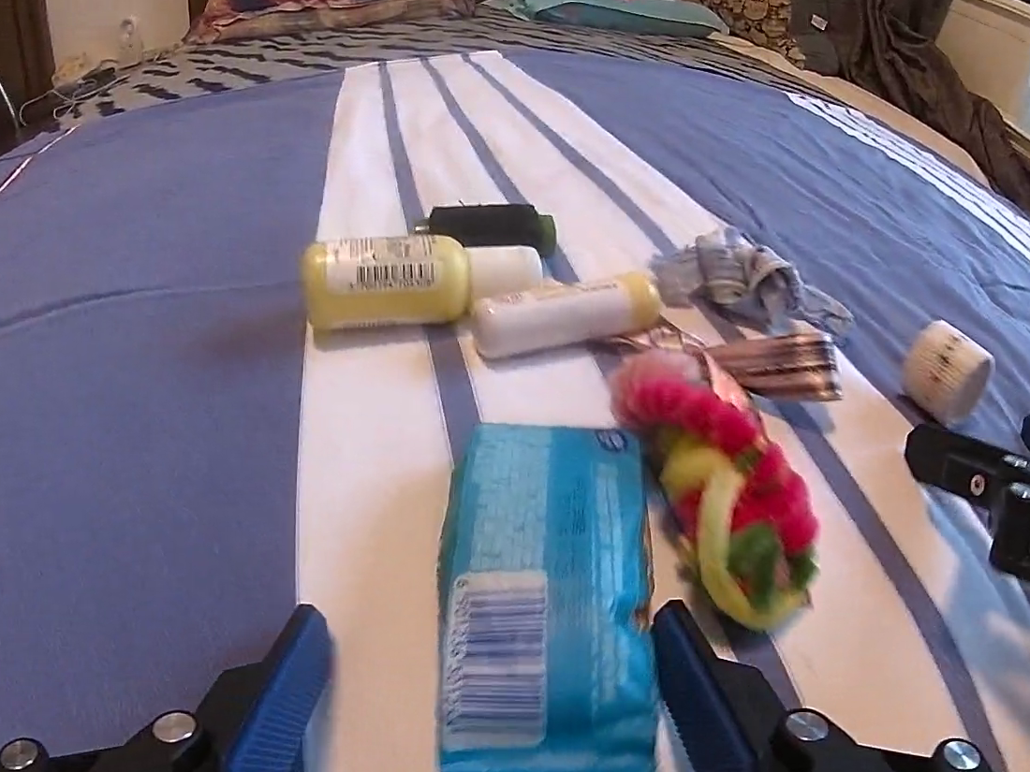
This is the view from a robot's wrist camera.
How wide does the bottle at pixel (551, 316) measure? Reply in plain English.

The estimated width of the bottle at pixel (551, 316) is 20 millimeters.

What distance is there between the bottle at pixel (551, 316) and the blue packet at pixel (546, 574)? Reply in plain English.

distance from the bottle at pixel (551, 316) to the blue packet at pixel (546, 574) is roughly 99 millimeters

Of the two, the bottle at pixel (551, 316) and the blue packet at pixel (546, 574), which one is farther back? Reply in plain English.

Comparing the blue packet at pixel (546, 574) and the bottle at pixel (551, 316), the more distant object is the bottle.

